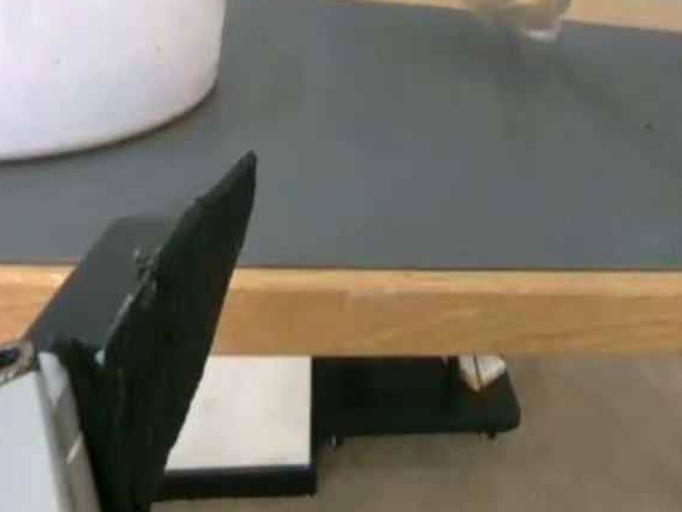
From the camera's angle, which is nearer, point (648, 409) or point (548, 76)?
point (548, 76)

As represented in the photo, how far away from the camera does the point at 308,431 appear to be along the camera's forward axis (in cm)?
112.7

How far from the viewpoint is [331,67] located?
0.39 meters

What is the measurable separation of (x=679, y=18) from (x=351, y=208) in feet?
1.91

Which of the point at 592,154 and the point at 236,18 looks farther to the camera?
the point at 236,18

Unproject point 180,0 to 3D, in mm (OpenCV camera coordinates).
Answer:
(-70, -86, 263)

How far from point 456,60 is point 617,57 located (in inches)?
6.29

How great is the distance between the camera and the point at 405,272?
8.71 inches

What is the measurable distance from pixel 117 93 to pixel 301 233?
0.316 ft

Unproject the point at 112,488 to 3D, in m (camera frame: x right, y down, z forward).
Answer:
(-0.032, 0.024, 0.089)

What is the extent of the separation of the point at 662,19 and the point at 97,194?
0.63 m

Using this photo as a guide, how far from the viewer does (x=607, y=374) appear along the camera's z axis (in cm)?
142.5

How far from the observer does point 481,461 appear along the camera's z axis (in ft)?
4.01

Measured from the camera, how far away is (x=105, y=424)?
0.09 m

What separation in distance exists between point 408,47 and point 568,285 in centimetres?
25.5

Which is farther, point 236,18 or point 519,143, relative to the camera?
point 236,18

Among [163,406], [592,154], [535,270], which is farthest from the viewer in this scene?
[592,154]

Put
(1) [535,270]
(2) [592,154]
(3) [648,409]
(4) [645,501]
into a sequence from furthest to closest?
1. (3) [648,409]
2. (4) [645,501]
3. (2) [592,154]
4. (1) [535,270]

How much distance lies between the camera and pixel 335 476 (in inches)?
47.11

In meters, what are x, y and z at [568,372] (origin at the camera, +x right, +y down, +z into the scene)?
(0.584, 0.224, 1.427)

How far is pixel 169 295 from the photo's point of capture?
0.324 feet

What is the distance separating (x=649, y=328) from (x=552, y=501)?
1041mm

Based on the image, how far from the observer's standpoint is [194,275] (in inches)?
4.19
